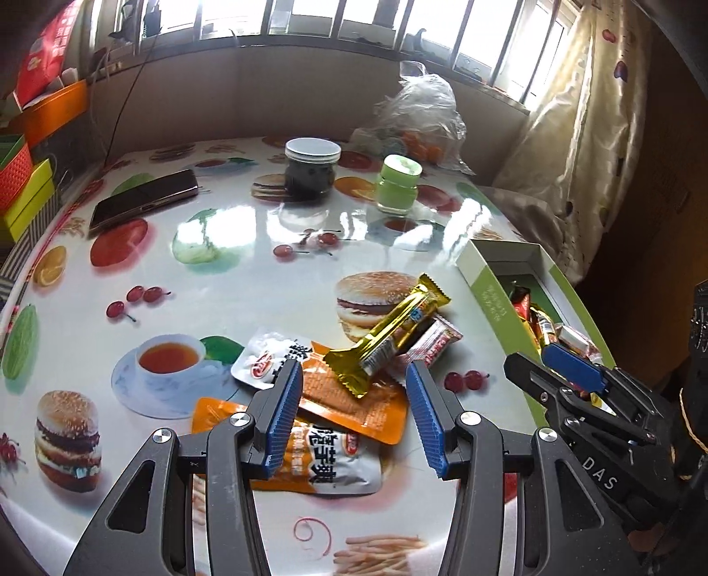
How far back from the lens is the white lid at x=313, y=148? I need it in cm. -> approx. 29.4 cm
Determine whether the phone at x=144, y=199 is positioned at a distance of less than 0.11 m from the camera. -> nope
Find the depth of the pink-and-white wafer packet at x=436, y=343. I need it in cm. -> approx. 19.6 cm
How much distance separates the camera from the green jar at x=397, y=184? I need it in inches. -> approx. 11.9 in
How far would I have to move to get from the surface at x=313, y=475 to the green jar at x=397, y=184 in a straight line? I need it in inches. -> approx. 11.9 in
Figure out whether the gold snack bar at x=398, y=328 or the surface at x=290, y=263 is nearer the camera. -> the gold snack bar at x=398, y=328
